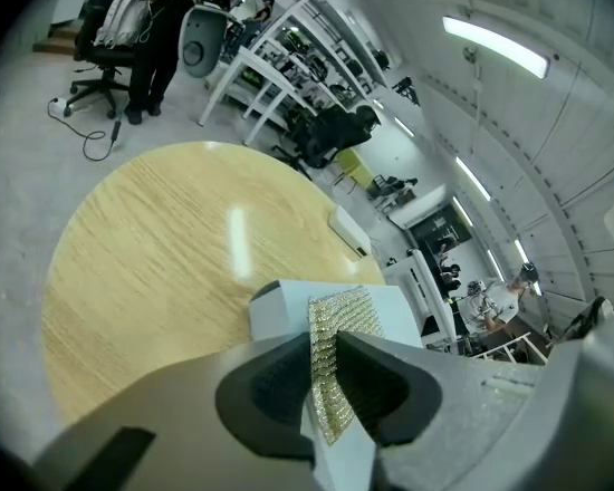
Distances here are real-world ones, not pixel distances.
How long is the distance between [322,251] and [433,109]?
16.983 ft

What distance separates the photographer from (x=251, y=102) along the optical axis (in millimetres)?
1997

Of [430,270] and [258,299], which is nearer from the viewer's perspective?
[258,299]

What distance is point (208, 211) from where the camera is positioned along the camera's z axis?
18.9 cm

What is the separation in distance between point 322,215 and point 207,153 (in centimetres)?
25.7

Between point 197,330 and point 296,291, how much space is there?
3.66 inches

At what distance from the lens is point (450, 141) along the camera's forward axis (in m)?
3.20

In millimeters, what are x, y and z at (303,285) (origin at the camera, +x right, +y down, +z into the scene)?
(-4, 35, 148)

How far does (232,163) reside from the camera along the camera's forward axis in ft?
0.84

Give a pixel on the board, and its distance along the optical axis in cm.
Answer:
(288,300), 12.7 cm

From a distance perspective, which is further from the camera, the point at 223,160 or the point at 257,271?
the point at 223,160

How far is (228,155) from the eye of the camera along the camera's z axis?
257 mm

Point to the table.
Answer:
[161,262]

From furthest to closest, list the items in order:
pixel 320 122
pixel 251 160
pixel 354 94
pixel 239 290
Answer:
1. pixel 354 94
2. pixel 320 122
3. pixel 251 160
4. pixel 239 290

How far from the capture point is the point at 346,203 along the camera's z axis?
3.18 metres

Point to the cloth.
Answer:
(338, 323)

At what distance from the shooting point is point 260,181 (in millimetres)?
287

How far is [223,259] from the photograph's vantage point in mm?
176

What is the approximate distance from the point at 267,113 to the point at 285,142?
106.3cm

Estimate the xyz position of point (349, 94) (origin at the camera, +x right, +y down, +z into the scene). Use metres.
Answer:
(0.667, -2.612, 2.292)
